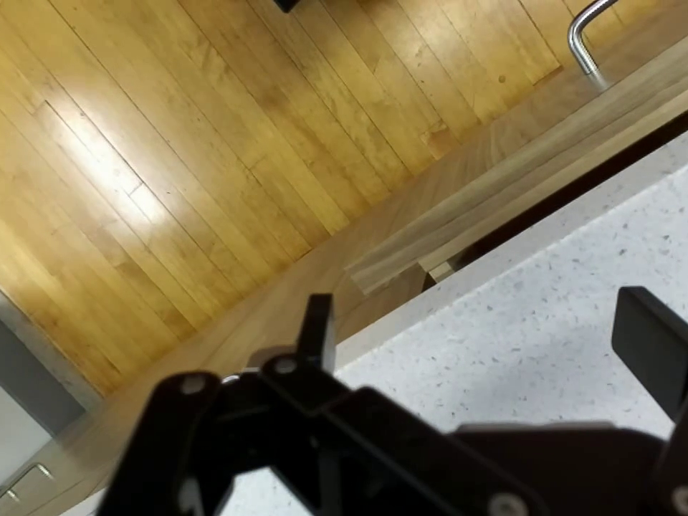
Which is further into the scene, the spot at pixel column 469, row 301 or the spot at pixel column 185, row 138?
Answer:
the spot at pixel column 185, row 138
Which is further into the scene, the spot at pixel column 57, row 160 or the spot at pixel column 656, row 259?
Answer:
the spot at pixel column 57, row 160
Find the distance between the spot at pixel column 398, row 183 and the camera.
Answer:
1.23 metres
